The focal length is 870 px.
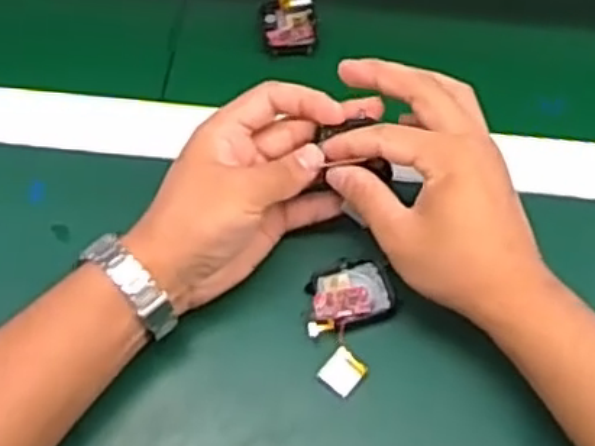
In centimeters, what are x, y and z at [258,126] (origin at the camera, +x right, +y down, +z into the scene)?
(-2.1, -5.2, 46.9)

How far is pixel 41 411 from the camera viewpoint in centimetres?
41.5

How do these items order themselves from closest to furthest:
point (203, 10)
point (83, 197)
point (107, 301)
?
point (107, 301), point (83, 197), point (203, 10)

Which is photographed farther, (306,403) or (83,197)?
(83,197)

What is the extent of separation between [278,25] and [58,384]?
28.4 cm

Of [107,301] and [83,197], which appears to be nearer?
[107,301]

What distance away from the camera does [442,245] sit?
16.81 inches

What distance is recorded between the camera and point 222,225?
1.438ft

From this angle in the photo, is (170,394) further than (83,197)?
No

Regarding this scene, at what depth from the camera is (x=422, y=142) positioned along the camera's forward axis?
1.414ft

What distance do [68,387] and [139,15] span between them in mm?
472

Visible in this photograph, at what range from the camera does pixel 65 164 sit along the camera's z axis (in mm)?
526

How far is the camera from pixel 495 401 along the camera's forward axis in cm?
46.0

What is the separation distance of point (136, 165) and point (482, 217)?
0.222 metres

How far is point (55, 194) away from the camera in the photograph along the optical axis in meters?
0.522

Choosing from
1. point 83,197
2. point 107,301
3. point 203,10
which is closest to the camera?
point 107,301

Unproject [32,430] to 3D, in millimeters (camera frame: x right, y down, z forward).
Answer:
(-125, 98, 415)

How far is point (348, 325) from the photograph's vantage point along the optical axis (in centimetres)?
47.7

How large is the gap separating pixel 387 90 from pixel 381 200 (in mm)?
61

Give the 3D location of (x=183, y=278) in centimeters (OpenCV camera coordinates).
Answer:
(-5.9, 2.9, 45.0)

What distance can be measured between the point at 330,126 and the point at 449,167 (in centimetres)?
7.2

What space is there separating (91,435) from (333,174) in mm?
186

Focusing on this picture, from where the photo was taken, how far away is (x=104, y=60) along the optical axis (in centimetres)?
78.5
